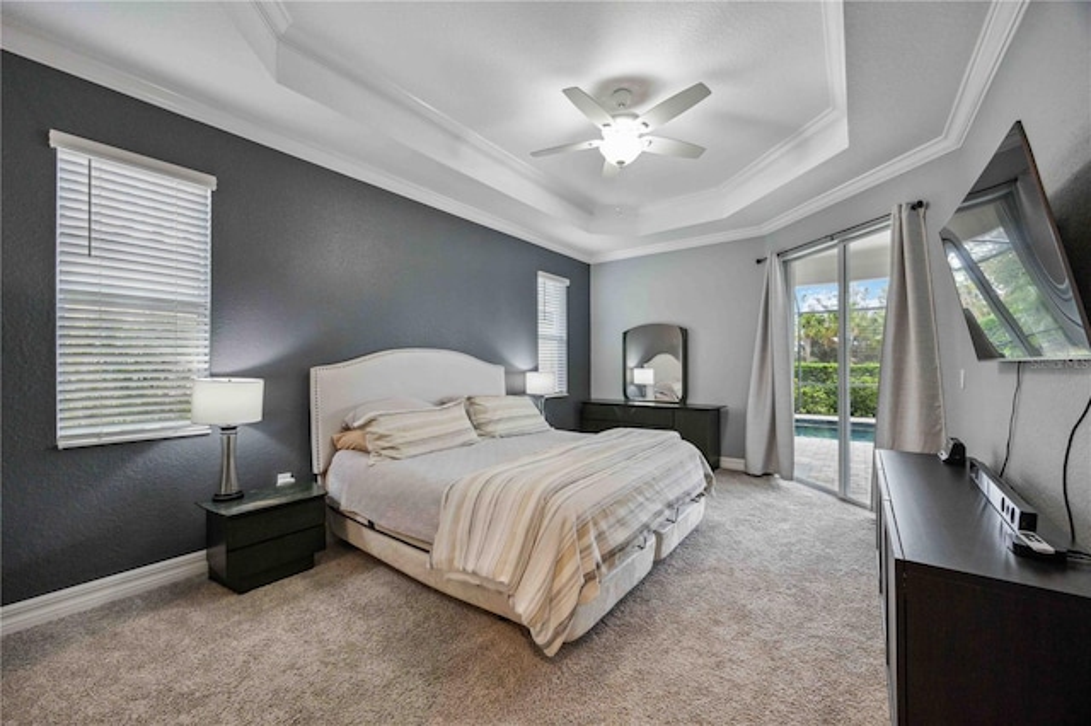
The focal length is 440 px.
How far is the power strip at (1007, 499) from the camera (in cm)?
147.9
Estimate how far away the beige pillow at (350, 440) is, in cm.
307.4
